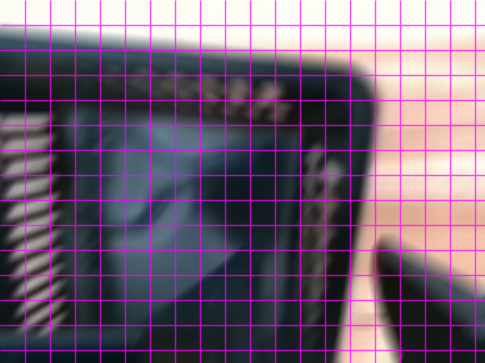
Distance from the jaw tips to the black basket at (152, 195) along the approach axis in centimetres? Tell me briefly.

Around 3 centimetres forward.

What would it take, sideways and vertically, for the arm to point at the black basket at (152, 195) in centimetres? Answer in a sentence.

Move 6 centimetres to the left and 1 centimetre up to align with the black basket at (152, 195).

